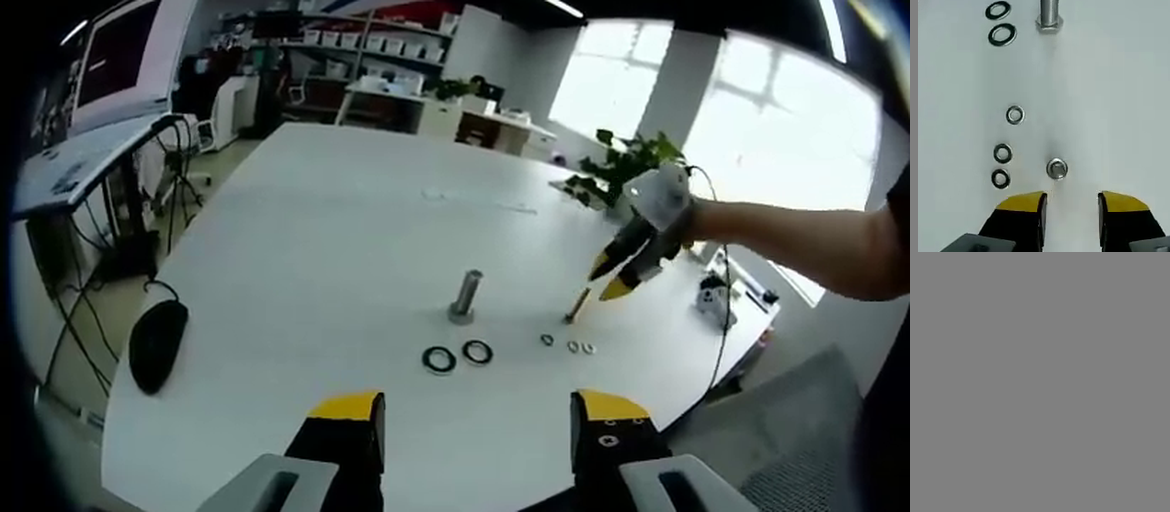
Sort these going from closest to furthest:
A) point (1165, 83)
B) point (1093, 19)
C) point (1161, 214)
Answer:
point (1161, 214)
point (1165, 83)
point (1093, 19)

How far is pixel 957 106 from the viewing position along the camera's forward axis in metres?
0.200

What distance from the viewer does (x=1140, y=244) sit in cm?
5.7

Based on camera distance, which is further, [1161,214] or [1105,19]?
[1105,19]

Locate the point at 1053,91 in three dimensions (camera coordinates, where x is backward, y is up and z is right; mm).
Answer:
(-198, 36, 9)

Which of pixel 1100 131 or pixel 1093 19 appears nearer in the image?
pixel 1100 131

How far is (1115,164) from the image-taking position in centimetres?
18.1

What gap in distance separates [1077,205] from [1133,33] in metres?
0.219

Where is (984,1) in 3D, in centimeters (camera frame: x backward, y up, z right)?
(-23.1, 18.0, -9.3)

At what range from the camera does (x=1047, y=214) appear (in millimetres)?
174

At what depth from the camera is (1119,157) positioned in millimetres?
182

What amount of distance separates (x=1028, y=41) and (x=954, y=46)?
100mm

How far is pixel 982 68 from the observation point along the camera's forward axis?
207 mm

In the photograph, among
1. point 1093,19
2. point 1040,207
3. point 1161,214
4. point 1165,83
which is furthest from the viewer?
point 1093,19

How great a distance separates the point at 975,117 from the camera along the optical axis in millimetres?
196

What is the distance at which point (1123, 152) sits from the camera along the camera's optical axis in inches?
7.18

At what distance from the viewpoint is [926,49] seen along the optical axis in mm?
220

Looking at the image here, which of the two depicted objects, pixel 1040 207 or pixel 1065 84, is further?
pixel 1065 84

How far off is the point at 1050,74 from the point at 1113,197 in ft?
0.478

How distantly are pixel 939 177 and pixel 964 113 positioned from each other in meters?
0.078

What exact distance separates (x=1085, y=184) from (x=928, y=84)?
217 millimetres

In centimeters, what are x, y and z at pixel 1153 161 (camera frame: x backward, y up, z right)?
(-17.8, -4.0, 11.4)

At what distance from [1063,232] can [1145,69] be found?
20.4cm
